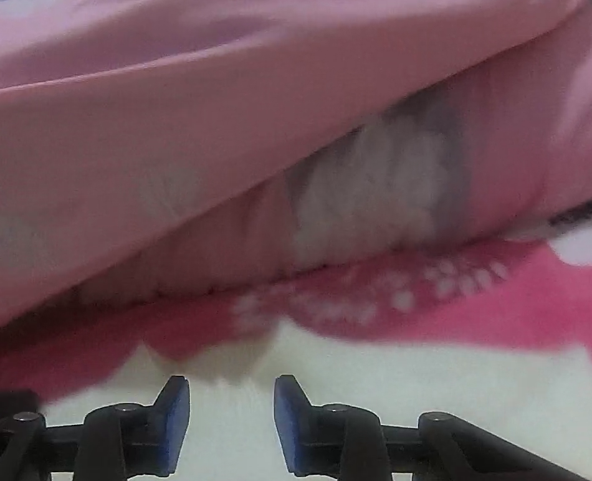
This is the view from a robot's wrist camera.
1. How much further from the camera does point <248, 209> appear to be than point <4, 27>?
14.6 cm.
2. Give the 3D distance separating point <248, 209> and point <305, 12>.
15.2 cm.
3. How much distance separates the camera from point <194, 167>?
24.8 cm.
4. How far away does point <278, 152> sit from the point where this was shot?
26.7 cm.
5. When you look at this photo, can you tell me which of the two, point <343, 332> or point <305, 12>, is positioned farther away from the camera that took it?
Point <343, 332>.
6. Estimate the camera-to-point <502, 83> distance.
29.0 cm.
